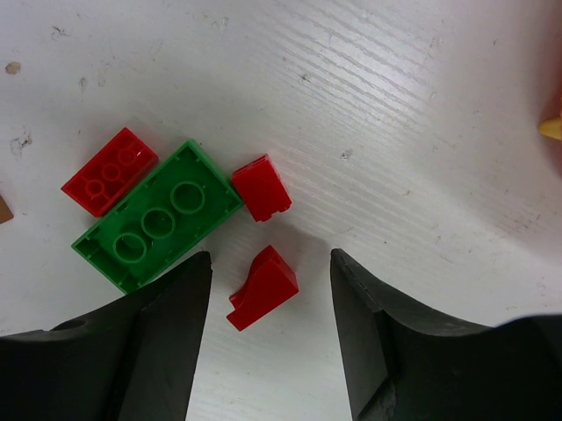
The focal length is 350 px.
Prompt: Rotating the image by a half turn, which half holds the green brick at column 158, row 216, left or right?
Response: right

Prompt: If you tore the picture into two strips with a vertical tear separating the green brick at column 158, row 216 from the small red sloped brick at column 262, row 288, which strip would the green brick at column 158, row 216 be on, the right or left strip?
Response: left

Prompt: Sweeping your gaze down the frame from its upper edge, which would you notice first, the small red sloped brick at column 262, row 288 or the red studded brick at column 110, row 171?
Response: the red studded brick

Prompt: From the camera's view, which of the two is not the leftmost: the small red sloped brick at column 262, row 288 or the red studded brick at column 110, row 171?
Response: the small red sloped brick

